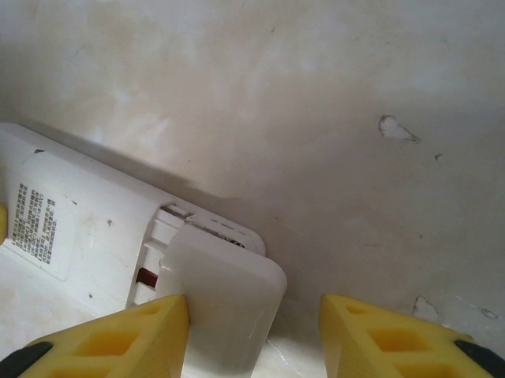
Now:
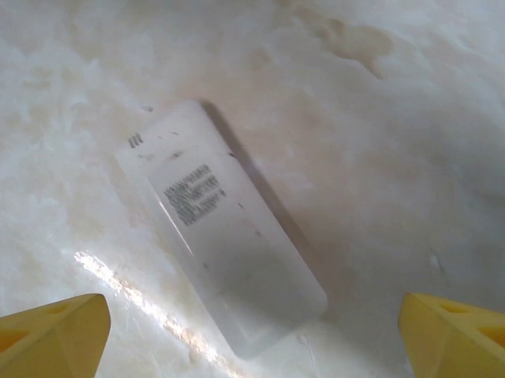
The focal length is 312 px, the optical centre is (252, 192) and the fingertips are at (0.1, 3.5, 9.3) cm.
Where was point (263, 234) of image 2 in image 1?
[116, 219]
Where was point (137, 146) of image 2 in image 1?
out of view
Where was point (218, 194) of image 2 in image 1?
[49, 208]
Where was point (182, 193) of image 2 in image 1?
[24, 231]
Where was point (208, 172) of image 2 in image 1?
[26, 190]
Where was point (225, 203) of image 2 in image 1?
[59, 212]
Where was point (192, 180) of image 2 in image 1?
[22, 210]
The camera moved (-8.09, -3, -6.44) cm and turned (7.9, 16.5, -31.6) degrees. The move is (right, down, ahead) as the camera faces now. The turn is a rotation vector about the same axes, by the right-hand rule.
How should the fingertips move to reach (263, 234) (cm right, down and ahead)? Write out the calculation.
Same point in image 1: (116, 219)
Lens distortion: small
Without the rotation = (116, 219) rotated by (-7.9, -16.5, 31.6) degrees = (-12, 152)
Disparity in x = -12 - 263 = -275 px
Pixels from centre = -12 - 252 = -264 px
Depth = (focal length * move right - pixels from centre * move ahead) / disparity = (312 * (-8.09) - (-264) * (-6.44)) / (-275) = (-2524.08 - 1700.16) / (-275) = -4224.24 / (-275) = 15.4 cm
Right of the camera = (x - centre x) * depth / focal length = (263 - 252) * 15.4 / 312 = 0.5 cm
Down from the camera = (y - centre y) * depth / focal length = (234 - 192) * 15.4 / 312 = 2.1 cm
From the fingertips = (right, down, depth) - fingertips = (0.5, 2.1, 15.4) - (0.1, 3.5, 9.3) = (0.4, -1.4, 6.1) cm
Between the fingers? no
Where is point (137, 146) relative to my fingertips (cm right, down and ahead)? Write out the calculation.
Same point in image 1: out of view, so can't triangulate
Depth by eye ~ 15.8 cm
Right of the camera = (x - centre x) * depth / focal length = (137 - 252) * 15.8 / 312 = -5.8 cm
Down from the camera = (y - centre y) * depth / focal length = (146 - 192) * 15.8 / 312 = -2.3 cm
From the fingertips = (right, down, depth) - fingertips = (-5.8, -2.3, 15.8) - (0.1, 3.5, 9.3) = (-5.9, -5.8, 6.5) cm
Between the fingers? no
